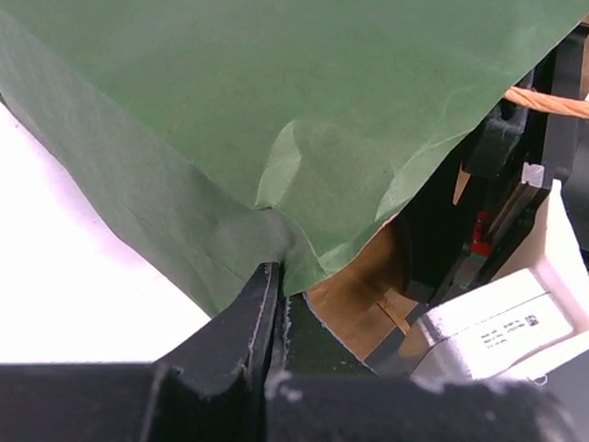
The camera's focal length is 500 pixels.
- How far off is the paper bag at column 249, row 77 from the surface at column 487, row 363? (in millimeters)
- approximately 105 mm
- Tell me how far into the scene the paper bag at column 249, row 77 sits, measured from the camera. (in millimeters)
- approximately 141 mm
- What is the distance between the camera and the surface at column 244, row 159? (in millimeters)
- approximately 129 mm
